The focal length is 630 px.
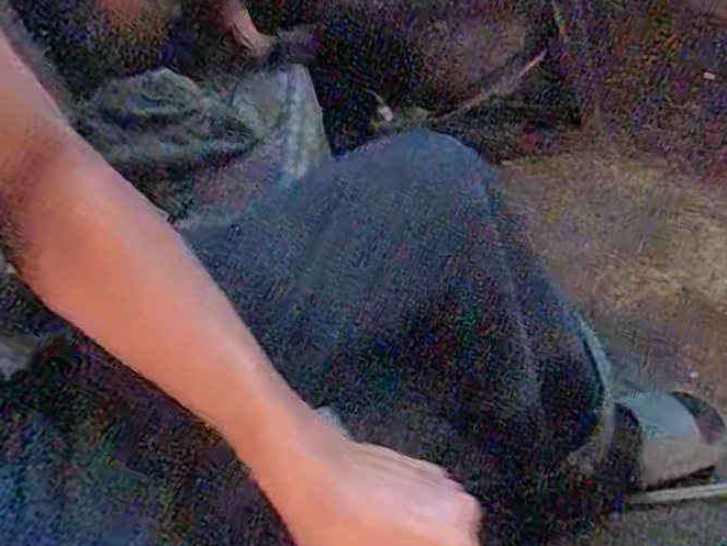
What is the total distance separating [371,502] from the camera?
342 millimetres

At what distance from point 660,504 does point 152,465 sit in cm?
63.3

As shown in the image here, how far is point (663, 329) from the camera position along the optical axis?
3.033ft

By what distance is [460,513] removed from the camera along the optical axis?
333 millimetres

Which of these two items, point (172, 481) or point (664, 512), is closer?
point (172, 481)

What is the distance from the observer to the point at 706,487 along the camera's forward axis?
0.75m

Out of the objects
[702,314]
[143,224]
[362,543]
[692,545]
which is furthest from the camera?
[702,314]

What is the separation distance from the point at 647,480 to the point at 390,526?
55.5cm

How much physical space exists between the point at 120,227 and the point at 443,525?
234 millimetres

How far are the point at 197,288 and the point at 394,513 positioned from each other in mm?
162

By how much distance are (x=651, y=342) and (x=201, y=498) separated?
75.7 centimetres

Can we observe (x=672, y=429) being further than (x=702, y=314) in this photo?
No

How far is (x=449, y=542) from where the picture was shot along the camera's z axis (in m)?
0.33

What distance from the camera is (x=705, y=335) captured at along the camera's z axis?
0.90 meters

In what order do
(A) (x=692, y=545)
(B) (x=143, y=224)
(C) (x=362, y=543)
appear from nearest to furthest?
(C) (x=362, y=543) < (B) (x=143, y=224) < (A) (x=692, y=545)

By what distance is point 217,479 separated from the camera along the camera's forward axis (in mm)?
365

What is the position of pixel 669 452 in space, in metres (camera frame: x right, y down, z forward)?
(0.382, 0.222, 0.776)

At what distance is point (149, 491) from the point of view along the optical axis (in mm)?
352

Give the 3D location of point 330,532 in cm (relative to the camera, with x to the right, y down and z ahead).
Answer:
(-1.6, 13.4, 34.3)

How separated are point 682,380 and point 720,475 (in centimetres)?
12.9

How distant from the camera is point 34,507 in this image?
0.33 meters

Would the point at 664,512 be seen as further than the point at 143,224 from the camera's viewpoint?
Yes

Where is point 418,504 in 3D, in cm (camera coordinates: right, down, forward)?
(3.0, 12.0, 33.8)
